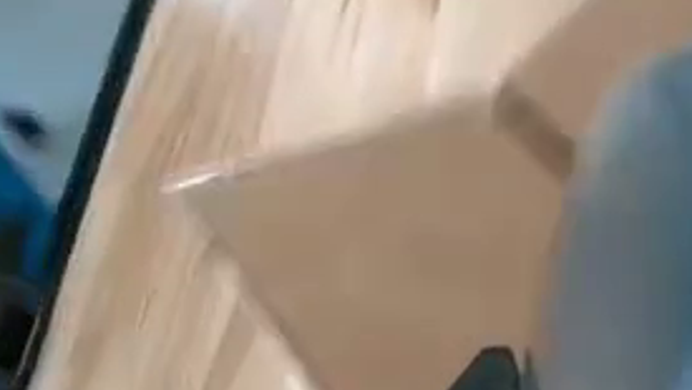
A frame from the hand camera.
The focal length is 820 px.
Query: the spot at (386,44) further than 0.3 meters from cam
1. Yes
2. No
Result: 1.
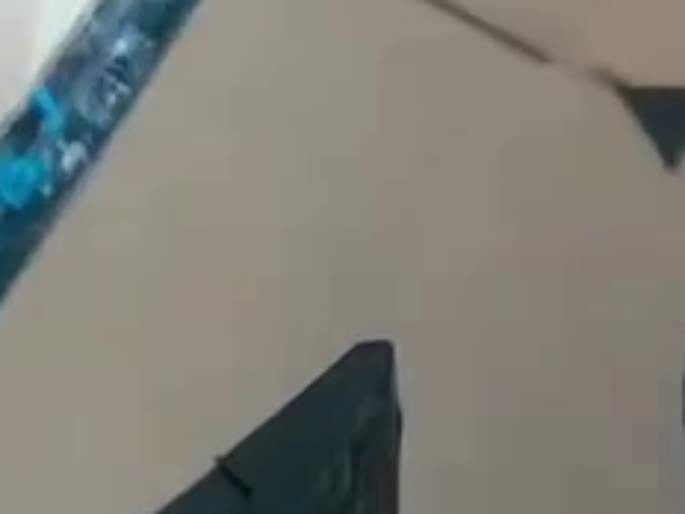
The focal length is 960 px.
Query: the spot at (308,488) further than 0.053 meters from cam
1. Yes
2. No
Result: 1.
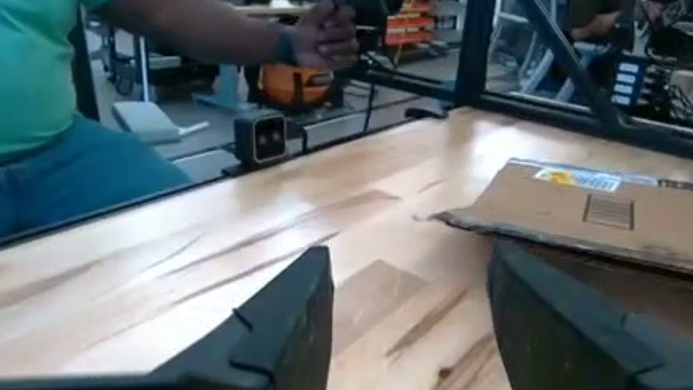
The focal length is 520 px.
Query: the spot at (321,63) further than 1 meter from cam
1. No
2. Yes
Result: 1.
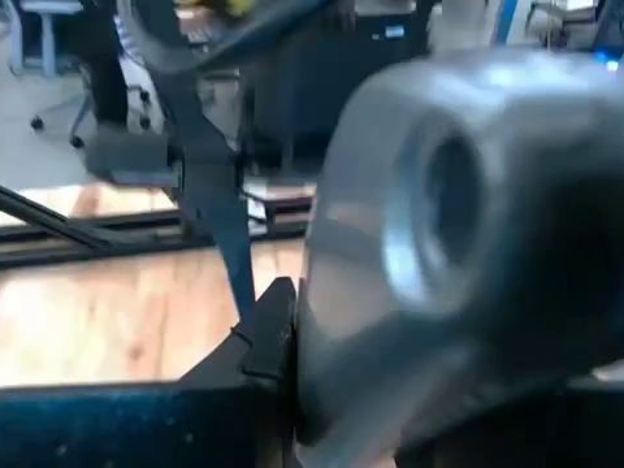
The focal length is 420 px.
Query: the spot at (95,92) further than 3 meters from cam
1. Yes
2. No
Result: 2.
